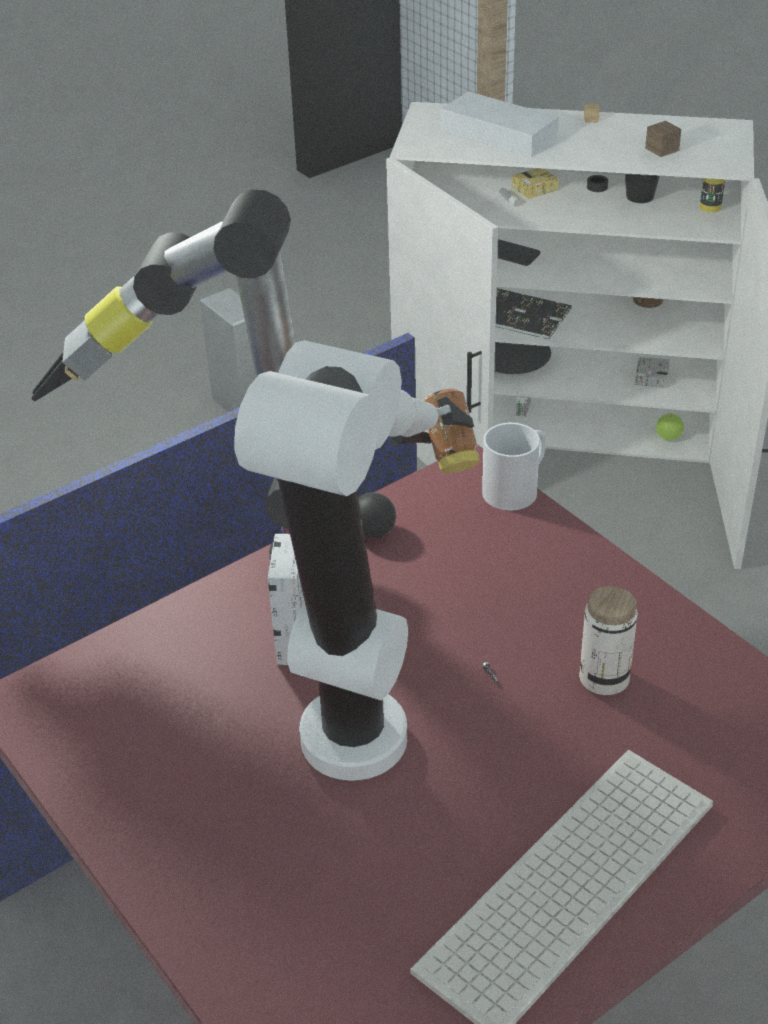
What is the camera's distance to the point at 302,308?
404.8 centimetres

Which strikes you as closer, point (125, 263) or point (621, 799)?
point (621, 799)

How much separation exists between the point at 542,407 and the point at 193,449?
1528mm

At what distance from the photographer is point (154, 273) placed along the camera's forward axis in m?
1.968

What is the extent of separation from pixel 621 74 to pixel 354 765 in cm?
391.4

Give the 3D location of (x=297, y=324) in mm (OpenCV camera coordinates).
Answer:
(-238, -515, 3986)

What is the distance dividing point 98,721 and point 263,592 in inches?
12.93

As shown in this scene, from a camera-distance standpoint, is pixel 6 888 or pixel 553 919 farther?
pixel 6 888

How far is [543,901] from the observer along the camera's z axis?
1.729 meters

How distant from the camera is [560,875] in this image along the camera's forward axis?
1.757 metres

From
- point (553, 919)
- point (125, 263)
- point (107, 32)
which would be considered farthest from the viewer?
point (107, 32)

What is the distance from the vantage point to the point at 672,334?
335.3cm

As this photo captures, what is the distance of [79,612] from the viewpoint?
2331 mm

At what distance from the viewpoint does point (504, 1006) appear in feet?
5.331

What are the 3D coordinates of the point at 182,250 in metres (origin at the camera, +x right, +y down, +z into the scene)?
(-0.269, -0.349, 1.935)

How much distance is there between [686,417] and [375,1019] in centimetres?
225.7

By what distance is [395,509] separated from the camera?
225.2 centimetres
